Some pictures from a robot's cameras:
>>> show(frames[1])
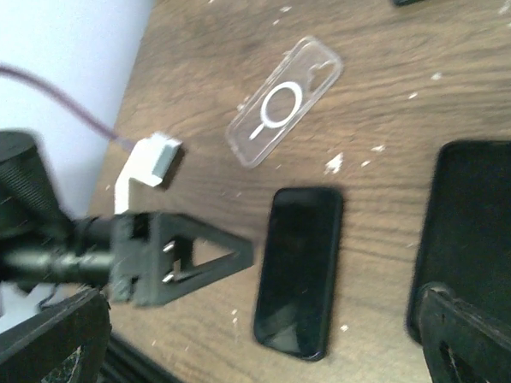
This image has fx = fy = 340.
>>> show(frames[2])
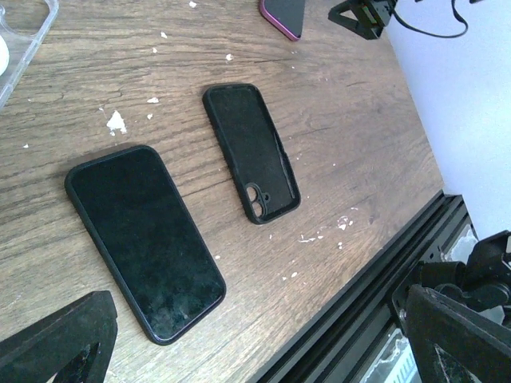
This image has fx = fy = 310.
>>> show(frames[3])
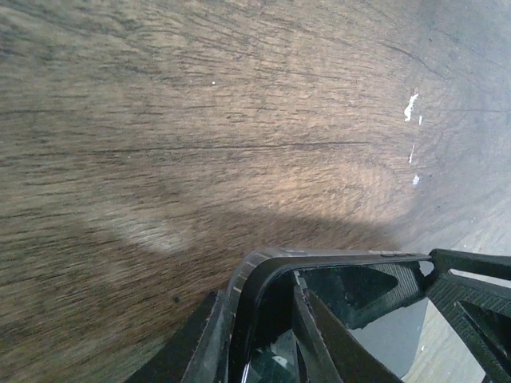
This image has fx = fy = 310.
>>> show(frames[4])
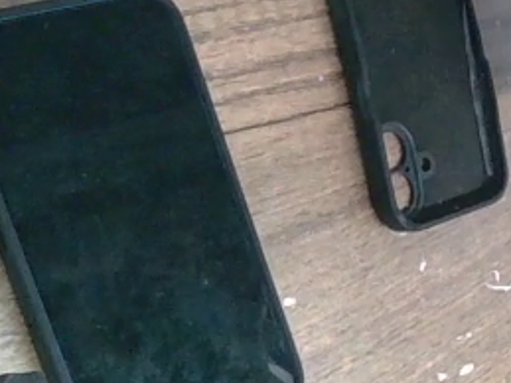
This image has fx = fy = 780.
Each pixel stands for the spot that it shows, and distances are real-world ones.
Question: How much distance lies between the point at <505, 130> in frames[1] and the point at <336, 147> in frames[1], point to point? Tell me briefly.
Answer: 5.3 in or so.

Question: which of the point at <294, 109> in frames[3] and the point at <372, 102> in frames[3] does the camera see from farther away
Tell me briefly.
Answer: Farther: the point at <372, 102> in frames[3]

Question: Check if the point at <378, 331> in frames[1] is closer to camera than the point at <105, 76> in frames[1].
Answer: Yes.

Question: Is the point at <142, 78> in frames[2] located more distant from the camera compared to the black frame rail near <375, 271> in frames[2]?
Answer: No.

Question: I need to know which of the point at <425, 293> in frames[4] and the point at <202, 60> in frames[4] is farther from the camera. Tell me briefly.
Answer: The point at <425, 293> in frames[4] sits farther back.

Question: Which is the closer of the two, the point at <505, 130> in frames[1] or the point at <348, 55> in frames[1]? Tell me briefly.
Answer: The point at <505, 130> in frames[1] is closest.

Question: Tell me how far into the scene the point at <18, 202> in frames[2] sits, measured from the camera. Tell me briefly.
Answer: Looks like 8.2 in.

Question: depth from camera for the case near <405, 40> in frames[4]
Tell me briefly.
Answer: Roughly 12.5 in from the viewpoint.

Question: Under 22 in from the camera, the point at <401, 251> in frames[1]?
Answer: Yes.

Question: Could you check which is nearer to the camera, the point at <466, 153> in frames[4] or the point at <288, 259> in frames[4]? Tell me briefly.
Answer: The point at <288, 259> in frames[4].

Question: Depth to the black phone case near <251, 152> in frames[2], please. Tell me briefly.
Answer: Somewhere near 13.3 in.

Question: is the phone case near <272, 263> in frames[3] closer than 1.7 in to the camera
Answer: No.

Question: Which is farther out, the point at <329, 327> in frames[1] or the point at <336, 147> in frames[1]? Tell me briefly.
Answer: It's the point at <336, 147> in frames[1].

